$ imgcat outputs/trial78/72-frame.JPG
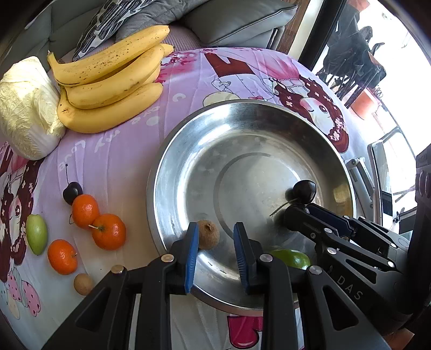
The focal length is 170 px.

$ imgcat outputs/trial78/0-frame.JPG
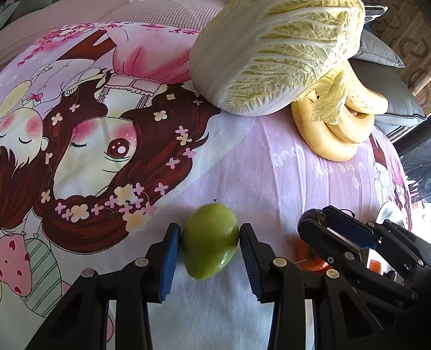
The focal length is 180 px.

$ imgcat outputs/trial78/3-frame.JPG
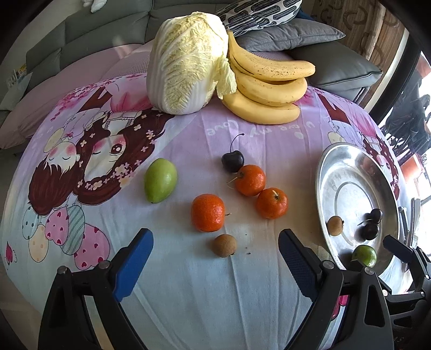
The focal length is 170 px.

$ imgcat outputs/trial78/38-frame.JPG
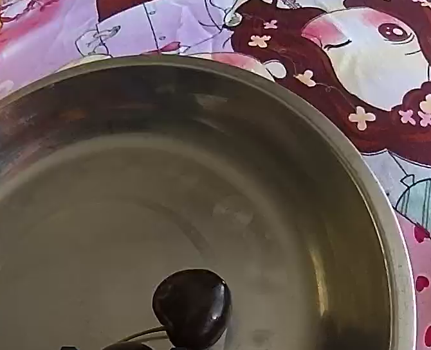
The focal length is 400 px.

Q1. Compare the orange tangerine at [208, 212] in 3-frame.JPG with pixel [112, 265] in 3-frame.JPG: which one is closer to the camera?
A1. Pixel [112, 265] in 3-frame.JPG.

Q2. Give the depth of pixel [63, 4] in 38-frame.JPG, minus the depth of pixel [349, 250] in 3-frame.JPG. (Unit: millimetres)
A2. 144 mm.

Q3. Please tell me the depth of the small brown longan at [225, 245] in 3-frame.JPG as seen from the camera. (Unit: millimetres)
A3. 153 mm.

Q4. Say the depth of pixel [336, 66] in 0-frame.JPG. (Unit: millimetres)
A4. 101 mm.

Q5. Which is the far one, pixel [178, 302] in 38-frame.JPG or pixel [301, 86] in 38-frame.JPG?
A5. Pixel [301, 86] in 38-frame.JPG.

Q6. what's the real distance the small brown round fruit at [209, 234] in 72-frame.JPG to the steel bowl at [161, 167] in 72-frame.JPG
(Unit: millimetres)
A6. 73 mm.

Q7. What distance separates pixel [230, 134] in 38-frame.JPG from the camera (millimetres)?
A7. 172 mm.

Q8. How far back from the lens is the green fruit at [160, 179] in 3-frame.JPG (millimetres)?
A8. 173 mm.

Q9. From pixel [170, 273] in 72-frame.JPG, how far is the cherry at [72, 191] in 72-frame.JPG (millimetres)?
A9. 156 mm.

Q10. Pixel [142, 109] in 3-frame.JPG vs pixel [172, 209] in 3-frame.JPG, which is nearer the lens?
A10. Pixel [172, 209] in 3-frame.JPG.

